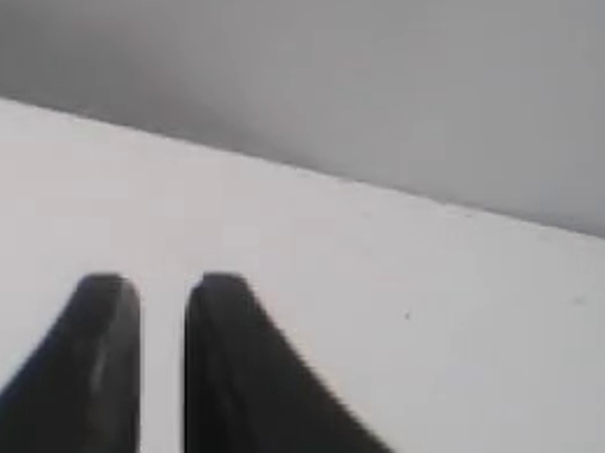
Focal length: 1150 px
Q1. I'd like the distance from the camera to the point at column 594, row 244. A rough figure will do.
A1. 0.53 m.

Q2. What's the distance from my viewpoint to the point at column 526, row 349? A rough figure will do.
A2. 0.46 m.

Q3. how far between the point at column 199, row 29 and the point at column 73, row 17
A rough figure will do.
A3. 0.06 m.

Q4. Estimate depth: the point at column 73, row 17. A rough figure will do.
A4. 0.54 m.

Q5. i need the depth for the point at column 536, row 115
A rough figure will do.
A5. 0.52 m.

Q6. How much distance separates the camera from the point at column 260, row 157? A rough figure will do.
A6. 0.55 m.

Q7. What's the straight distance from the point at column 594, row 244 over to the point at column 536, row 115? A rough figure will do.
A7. 0.06 m.

